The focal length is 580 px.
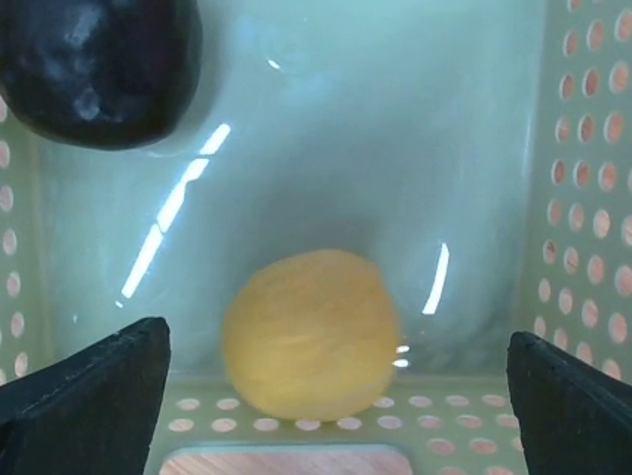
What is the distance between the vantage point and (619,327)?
0.555 feet

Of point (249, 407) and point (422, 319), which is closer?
point (249, 407)

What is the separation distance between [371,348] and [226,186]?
85mm

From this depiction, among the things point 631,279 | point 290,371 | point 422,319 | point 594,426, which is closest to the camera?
point 594,426

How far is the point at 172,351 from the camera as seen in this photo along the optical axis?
23.4 cm

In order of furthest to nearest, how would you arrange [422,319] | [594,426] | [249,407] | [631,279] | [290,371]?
[422,319]
[249,407]
[290,371]
[631,279]
[594,426]

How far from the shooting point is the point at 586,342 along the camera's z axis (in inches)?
7.31

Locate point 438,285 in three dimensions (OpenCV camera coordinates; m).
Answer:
(0.050, 0.020, 0.235)

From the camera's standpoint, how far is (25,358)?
0.211 metres

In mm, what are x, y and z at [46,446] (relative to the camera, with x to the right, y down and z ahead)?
(-42, 32, 89)

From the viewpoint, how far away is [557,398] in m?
0.112

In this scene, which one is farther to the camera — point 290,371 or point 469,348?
point 469,348

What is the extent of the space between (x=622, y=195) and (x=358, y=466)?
0.508 feet

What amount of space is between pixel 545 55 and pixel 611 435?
17.0 centimetres

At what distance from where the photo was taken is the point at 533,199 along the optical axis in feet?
0.743

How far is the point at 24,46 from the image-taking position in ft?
0.532

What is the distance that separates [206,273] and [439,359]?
0.102 m

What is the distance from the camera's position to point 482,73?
8.77 inches

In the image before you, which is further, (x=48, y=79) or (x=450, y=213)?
(x=450, y=213)

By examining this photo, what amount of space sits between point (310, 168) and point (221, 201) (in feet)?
0.119

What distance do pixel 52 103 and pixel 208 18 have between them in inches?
2.82

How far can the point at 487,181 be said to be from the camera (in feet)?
0.751

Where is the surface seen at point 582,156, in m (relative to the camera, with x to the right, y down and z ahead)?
(0.090, -0.027, 0.192)
